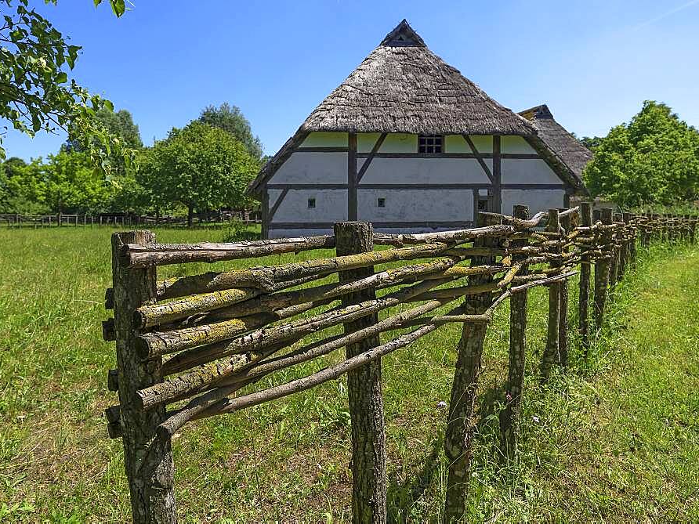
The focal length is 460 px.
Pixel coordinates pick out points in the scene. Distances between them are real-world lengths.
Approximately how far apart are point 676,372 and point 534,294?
256 cm

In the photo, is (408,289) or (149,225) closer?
(408,289)

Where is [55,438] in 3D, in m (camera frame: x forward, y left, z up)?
(3.02, 1.96, -1.17)

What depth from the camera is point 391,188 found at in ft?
46.1

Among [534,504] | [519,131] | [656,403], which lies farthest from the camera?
[519,131]

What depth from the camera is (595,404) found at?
3656 mm

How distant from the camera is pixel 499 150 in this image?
46.6ft

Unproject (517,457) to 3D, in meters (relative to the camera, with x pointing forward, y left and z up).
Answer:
(2.97, -1.07, -1.25)

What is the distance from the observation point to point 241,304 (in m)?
1.53

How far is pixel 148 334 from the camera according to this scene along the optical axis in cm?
122

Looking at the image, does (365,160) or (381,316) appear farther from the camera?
(365,160)

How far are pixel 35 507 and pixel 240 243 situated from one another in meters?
2.10

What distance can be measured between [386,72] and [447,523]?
13917 mm

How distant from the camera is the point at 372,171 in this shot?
1395cm

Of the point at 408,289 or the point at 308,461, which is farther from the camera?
the point at 308,461

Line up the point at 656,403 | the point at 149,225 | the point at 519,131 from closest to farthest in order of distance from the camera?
1. the point at 656,403
2. the point at 519,131
3. the point at 149,225

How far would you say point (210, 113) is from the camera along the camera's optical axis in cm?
5026

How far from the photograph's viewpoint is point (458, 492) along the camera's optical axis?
244cm

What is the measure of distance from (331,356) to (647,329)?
3721 millimetres

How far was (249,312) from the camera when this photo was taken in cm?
154

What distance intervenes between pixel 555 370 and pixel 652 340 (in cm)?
176

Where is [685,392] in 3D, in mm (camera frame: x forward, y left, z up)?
(3919, -2809, -1089)

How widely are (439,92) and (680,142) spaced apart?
679 inches
